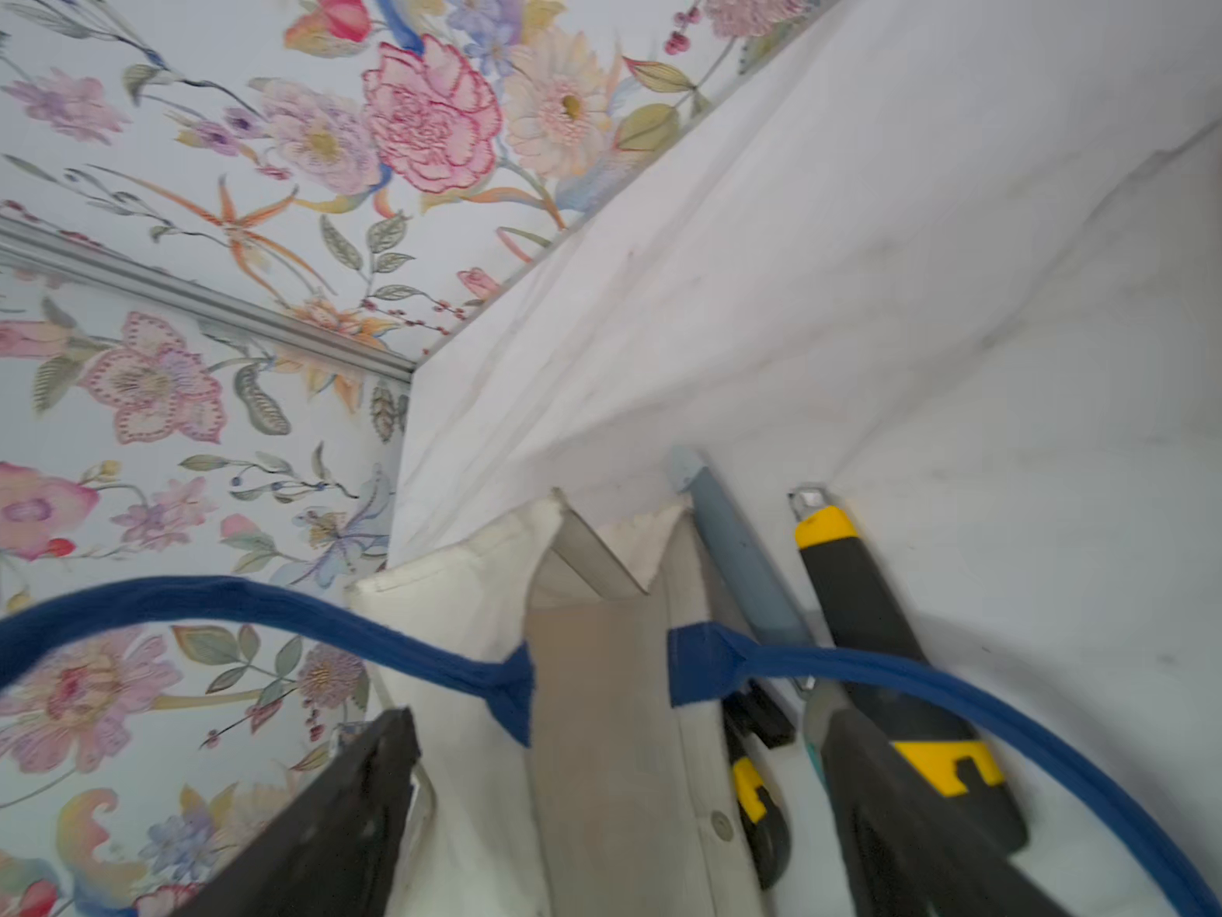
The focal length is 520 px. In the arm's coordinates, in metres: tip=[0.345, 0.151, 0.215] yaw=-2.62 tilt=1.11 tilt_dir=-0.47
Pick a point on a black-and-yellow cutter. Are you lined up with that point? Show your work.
Black-and-yellow cutter: at (872, 622)
Spot straight below the gripper: (945, 711)
Error right in the picture ≈ -0.028 m
Error up in the picture ≈ 0.033 m
Picture right, in the arm's axes = (cos(yaw), sin(yaw)) = (cos(-2.62), sin(-2.62)) = (-0.867, -0.498)
Picture up, in the arm's axes = (-sin(yaw), cos(yaw)) = (0.498, -0.867)
Move = error right × picture right + error up × picture up = -0.028 × (-0.867, -0.498) + 0.033 × (0.498, -0.867) = (0.041, -0.015) m
Goal = tip + move = (0.345, 0.151) + (0.041, -0.015) = (0.386, 0.136) m
Distance to move = √(0.041² + (-0.015)²) = 0.044 m
Lined up (within 0.02 m)? 0.044 ≥ 0.02, so no
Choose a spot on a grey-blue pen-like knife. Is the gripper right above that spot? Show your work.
Grey-blue pen-like knife: at (736, 556)
Spot straight below the gripper: (945, 711)
Error right in the picture ≈ -0.102 m
Error up in the picture ≈ 0.071 m
Picture right, in the arm's axes = (cos(yaw), sin(yaw)) = (cos(-2.62), sin(-2.62)) = (-0.867, -0.498)
Picture up, in the arm's axes = (-sin(yaw), cos(yaw)) = (0.498, -0.867)
Move = error right × picture right + error up × picture up = -0.102 × (-0.867, -0.498) + 0.071 × (0.498, -0.867) = (0.124, -0.011) m
Goal = tip + move = (0.345, 0.151) + (0.124, -0.011) = (0.469, 0.140) m
Distance to move = √(0.124² + (-0.011)²) = 0.124 m
Lined up (within 0.02 m)? 0.124 ≥ 0.02, so no
